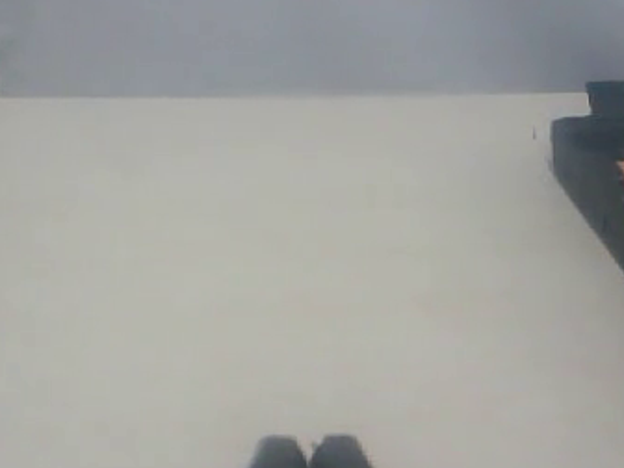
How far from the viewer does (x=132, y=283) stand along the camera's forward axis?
441 millimetres

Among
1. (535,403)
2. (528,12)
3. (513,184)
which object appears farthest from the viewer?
(528,12)

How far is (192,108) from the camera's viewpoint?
0.577m

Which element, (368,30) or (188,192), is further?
(368,30)

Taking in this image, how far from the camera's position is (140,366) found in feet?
1.303

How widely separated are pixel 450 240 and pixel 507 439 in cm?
12.9

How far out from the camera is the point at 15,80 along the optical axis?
2.477 ft

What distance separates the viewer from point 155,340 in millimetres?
409

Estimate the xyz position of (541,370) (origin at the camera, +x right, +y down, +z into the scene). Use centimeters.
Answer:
(9.6, 5.7, 38.2)

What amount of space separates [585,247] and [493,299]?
0.204ft

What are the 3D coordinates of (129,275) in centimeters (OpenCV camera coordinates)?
(-8.9, 2.0, 44.6)

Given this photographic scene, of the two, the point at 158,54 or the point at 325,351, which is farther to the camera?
the point at 158,54

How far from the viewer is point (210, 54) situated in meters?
0.723

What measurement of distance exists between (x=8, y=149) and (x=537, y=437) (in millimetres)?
351

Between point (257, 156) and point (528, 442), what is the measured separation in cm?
24.3

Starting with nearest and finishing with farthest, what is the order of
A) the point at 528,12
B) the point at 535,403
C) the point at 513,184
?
the point at 535,403 → the point at 513,184 → the point at 528,12

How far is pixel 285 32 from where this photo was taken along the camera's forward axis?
70.6 cm

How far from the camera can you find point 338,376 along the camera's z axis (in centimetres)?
38.7

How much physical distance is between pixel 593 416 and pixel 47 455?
21.8 cm

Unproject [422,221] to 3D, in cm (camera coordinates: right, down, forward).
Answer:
(5.7, -0.6, 47.1)

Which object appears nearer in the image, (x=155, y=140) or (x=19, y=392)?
(x=19, y=392)

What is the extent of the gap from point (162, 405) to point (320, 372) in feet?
0.223

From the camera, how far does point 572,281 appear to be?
1.397ft
